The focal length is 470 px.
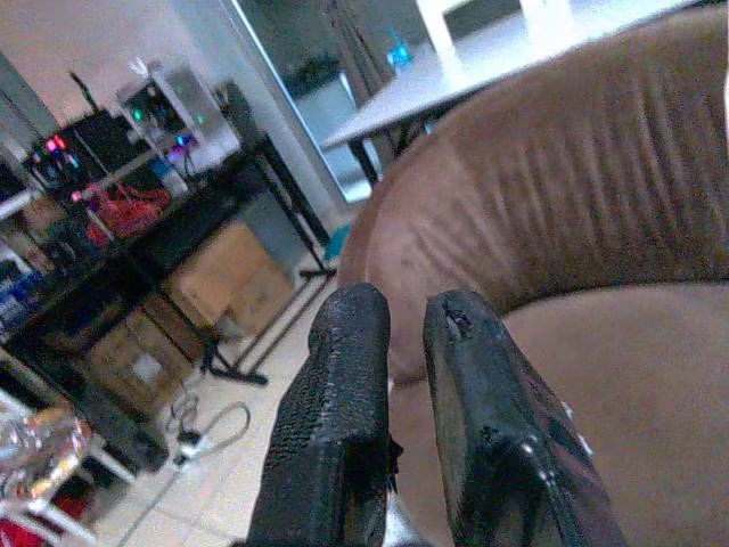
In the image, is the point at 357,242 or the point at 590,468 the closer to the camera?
the point at 590,468

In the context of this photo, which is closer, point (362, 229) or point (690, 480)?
point (690, 480)

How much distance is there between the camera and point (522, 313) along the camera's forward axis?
33.36 inches

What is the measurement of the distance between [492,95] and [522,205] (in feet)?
0.677

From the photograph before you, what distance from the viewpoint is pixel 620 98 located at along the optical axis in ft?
2.262

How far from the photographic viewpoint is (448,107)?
0.981 metres

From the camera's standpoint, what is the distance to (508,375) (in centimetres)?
6.6

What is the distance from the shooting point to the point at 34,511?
54.77 inches

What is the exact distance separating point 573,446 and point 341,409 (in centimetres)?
3.1

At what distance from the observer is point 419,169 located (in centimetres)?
83.2

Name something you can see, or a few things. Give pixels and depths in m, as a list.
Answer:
- brown sofa (592, 217): 0.744 m
- grey table (455, 75): 1.091 m

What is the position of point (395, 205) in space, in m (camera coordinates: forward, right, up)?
(0.815, 0.045, 0.120)

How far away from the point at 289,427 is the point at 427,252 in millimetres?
751

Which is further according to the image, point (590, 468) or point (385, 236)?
point (385, 236)

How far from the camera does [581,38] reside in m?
0.837

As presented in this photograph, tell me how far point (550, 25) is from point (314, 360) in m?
1.196

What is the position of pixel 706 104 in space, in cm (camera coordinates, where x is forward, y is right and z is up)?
(62.1, 45.2, 22.8)

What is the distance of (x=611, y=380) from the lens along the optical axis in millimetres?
624
